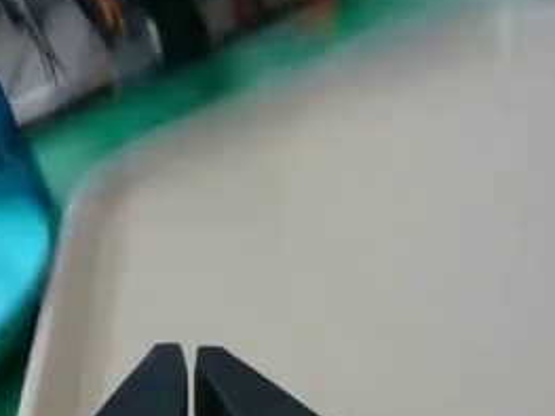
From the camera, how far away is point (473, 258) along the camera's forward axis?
11.51 inches

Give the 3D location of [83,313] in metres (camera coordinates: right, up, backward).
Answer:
(-0.106, -0.058, -0.360)

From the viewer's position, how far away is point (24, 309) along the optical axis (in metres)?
0.36

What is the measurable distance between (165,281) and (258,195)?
75mm

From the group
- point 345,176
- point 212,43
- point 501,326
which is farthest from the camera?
point 212,43

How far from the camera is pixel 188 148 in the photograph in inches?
18.40

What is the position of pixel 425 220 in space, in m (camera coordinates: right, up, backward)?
(0.062, -0.006, -0.321)

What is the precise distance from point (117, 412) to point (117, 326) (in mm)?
274

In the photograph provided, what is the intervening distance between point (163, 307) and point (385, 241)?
11.0cm

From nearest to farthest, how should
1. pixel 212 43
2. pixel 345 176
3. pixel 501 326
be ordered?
pixel 501 326, pixel 345 176, pixel 212 43

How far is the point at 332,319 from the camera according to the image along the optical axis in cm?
28.9

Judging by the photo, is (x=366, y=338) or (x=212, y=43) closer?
(x=366, y=338)

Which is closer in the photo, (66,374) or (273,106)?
(66,374)

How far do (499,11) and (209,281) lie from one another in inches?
10.02

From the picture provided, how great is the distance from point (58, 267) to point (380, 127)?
198mm

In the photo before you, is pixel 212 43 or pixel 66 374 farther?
pixel 212 43

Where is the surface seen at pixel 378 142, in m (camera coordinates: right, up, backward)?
(0.051, 0.034, -0.390)

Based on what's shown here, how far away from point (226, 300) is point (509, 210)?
12.4 cm

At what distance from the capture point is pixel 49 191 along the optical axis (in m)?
0.54

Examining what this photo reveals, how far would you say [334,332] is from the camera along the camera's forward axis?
11.14 inches

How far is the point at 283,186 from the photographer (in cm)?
38.9

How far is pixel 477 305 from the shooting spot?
272 millimetres

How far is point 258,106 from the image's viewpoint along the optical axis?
48.2 cm
